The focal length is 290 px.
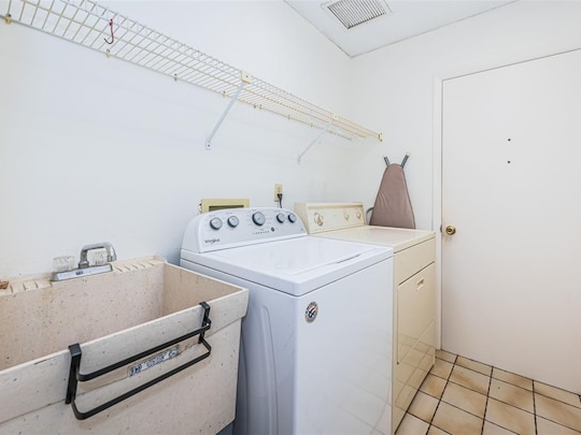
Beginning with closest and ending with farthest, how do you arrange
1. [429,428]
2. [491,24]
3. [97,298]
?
[97,298] < [429,428] < [491,24]

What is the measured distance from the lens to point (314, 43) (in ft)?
7.30

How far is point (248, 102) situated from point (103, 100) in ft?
2.45

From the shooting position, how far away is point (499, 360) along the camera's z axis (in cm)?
195

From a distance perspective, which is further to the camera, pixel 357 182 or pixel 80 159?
pixel 357 182

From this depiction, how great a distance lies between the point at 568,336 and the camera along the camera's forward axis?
1705 millimetres

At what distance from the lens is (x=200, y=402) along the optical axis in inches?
34.5

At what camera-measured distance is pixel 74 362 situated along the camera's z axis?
0.60 m

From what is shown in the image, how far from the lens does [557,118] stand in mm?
1708

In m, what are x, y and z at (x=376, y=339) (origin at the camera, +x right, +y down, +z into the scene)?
(0.36, 0.51, 1.19)

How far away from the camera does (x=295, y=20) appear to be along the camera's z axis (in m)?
2.05

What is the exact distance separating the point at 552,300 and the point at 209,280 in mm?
2095

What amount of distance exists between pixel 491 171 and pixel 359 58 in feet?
4.92

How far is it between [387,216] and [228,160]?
1.35m

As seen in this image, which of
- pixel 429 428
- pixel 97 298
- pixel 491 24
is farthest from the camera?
pixel 491 24

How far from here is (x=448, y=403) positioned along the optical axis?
1.65 m

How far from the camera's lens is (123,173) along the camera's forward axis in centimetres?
125

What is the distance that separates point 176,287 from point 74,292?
32 centimetres

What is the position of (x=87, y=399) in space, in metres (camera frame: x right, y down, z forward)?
(-0.43, 0.39, 0.65)

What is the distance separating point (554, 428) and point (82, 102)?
2.66 m

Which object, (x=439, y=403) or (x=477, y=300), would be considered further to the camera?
(x=477, y=300)

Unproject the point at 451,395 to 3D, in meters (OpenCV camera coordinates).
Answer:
(0.98, 1.08, 1.71)
